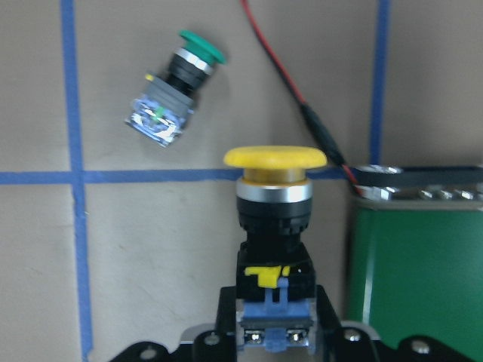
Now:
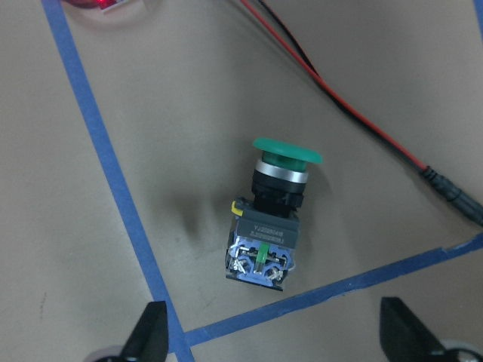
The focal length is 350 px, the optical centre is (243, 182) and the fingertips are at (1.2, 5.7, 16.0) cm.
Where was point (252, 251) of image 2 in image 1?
[150, 110]
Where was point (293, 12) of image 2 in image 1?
out of view
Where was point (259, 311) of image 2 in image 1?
[146, 173]
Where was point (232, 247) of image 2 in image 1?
[135, 100]
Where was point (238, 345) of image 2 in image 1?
[122, 194]
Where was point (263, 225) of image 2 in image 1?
[165, 92]
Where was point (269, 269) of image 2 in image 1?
[159, 128]
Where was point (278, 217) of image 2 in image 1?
[178, 91]
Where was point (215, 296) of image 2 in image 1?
[117, 148]
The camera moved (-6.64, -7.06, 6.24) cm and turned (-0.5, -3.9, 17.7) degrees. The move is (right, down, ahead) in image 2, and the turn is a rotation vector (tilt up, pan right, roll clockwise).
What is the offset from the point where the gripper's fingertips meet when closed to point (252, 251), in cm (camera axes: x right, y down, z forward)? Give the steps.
Same point in image 1: (150, 110)
Lens distortion: small
Without the rotation = (150, 110) rotated by (0.5, 3.9, -17.7) degrees = (157, 136)
Disparity in y = 136 - 251 = -115 px
Pixels from centre = 136 - 182 = -46 px
Depth = (focal length * move down - pixels from centre * move ahead) / disparity = (350 * (-7.06) - (-46) * 6.24) / (-115) = (-2471 - (-287.04)) / (-115) = -2183.96 / (-115) = 19.0 cm
Right of the camera = (x - centre x) * depth / focal length = (252 - 243) * 19.0 / 350 = 0.5 cm
Down from the camera = (y - centre y) * depth / focal length = (251 - 182) * 19.0 / 350 = 3.7 cm
From the fingertips = (right, down, depth) - fingertips = (0.5, 3.7, 19.0) - (1.2, 5.7, 16.0) = (-0.7, -2.0, 3.0) cm
Between the fingers? no
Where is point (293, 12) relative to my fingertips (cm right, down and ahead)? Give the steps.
Same point in image 1: out of view, so can't triangulate
Estimated depth ~ 20.3 cm
Right of the camera = (x - centre x) * depth / focal length = (293 - 243) * 20.3 / 350 = 2.9 cm
Down from the camera = (y - centre y) * depth / focal length = (12 - 182) * 20.3 / 350 = -9.9 cm
From the fingertips = (right, down, depth) - fingertips = (2.9, -9.9, 20.3) - (1.2, 5.7, 16.0) = (1.7, -15.6, 4.3) cm
Between the fingers? no
